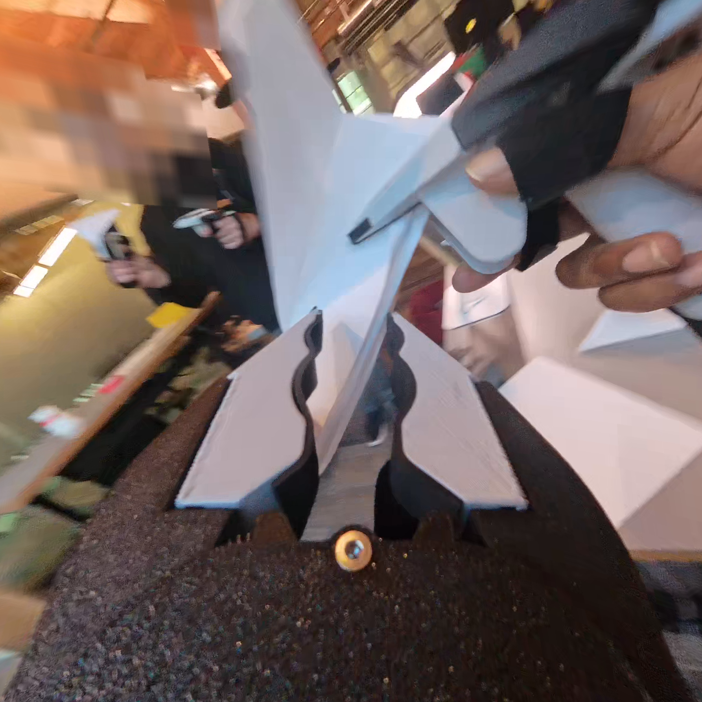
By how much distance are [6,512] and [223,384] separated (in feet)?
4.489

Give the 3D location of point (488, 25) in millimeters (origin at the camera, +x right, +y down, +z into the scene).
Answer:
(1889, -4454, 4250)

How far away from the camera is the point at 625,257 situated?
120 mm

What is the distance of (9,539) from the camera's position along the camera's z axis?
3313 mm

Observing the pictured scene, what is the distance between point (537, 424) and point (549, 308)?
1.021 ft

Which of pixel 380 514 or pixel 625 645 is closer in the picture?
pixel 625 645

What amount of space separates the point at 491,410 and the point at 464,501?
29 mm

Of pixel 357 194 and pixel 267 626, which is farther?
pixel 357 194

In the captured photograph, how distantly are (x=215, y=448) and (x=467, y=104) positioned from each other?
0.141m

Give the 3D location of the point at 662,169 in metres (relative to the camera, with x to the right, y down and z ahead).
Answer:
(0.110, -0.064, 0.108)

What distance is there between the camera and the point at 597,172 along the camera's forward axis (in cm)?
11.0

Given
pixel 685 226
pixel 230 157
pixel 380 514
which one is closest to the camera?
pixel 685 226

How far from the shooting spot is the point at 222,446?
0.248ft

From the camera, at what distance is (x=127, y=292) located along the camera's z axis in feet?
11.656

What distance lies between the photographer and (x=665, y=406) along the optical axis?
17.73 inches

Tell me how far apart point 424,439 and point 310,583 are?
3.9cm

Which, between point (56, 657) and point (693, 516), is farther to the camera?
point (693, 516)

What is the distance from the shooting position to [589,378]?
54.6 centimetres

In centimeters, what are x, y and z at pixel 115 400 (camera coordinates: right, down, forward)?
(-85.4, 18.0, 118.3)

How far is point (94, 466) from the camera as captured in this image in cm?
112.8

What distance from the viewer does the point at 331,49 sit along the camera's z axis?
497.0cm

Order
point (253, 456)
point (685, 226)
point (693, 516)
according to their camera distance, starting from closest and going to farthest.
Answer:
point (253, 456) → point (685, 226) → point (693, 516)

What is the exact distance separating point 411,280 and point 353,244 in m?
2.814
